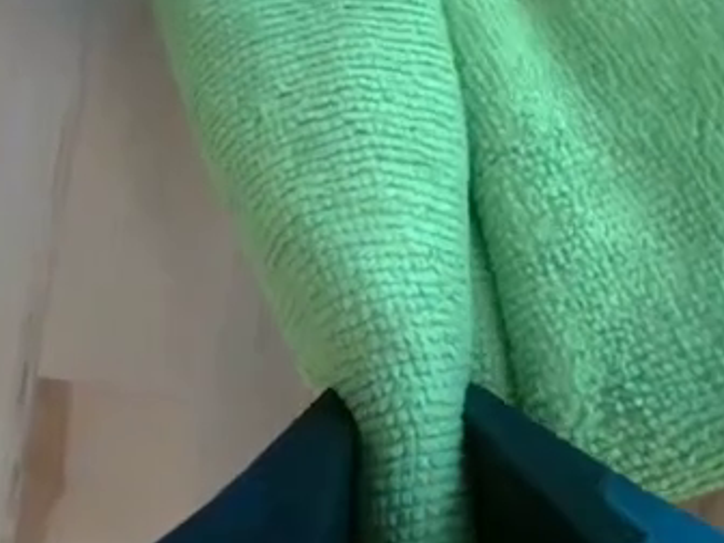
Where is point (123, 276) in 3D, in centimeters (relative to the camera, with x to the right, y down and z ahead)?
(-5.4, 0.1, 15.5)

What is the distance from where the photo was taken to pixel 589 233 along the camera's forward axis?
0.113m

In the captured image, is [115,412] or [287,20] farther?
[115,412]

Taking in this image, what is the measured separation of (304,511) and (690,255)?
7.6cm

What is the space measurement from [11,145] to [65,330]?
5.4 centimetres

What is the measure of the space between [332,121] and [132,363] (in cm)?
7.6

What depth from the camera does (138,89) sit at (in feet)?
0.537

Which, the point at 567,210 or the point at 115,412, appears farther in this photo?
the point at 115,412

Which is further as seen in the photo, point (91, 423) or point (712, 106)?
point (91, 423)

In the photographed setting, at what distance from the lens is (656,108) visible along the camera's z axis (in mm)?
117

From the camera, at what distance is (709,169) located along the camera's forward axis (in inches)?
4.40

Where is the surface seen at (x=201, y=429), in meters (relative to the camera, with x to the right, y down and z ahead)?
(-0.033, 0.032, 0.140)

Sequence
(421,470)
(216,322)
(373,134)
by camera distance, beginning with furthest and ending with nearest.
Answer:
(216,322)
(373,134)
(421,470)

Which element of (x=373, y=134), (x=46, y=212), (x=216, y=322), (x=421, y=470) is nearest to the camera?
(x=421, y=470)

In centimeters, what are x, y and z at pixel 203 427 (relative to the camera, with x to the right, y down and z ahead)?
(-3.2, 3.2, 14.0)

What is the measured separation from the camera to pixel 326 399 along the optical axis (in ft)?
0.312

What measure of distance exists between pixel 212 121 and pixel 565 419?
7.4 centimetres

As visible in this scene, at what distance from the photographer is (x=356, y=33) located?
4.51 inches

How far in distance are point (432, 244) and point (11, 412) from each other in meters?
0.116

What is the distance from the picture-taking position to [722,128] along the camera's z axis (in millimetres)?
112

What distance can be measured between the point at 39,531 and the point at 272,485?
110mm

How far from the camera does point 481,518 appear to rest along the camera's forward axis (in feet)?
0.287

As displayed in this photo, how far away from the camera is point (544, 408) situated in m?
0.106
